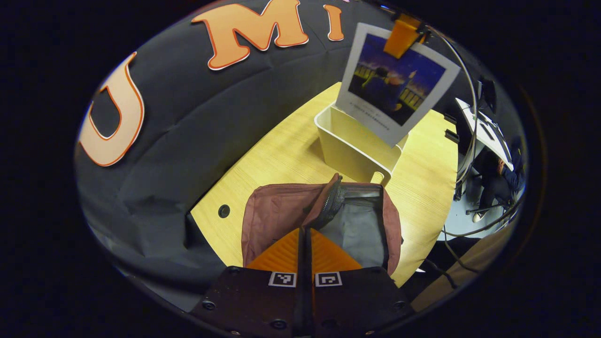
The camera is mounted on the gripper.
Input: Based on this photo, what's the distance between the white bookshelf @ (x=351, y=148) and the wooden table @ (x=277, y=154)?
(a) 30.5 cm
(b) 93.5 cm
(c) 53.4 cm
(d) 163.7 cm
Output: a
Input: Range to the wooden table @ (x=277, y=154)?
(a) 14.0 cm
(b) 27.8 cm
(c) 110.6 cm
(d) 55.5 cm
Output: d
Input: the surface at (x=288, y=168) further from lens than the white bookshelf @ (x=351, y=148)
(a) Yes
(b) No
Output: a
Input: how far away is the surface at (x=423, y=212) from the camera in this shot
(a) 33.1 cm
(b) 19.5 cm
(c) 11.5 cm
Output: a
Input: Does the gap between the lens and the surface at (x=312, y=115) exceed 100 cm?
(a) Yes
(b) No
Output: b
